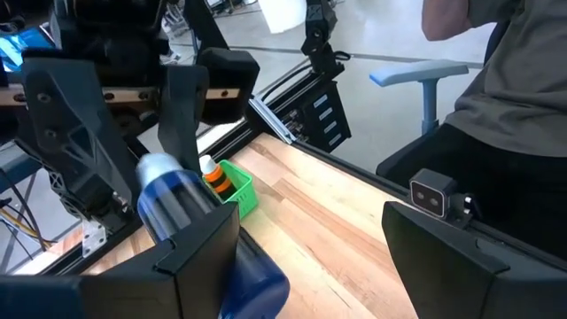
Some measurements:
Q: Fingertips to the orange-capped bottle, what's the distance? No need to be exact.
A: ~408 millimeters
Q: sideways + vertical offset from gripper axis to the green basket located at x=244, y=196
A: 77 millimeters to the left, then 154 millimeters down
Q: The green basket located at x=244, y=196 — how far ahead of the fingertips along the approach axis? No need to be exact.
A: ~319 millimeters
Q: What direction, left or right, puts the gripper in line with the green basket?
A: left
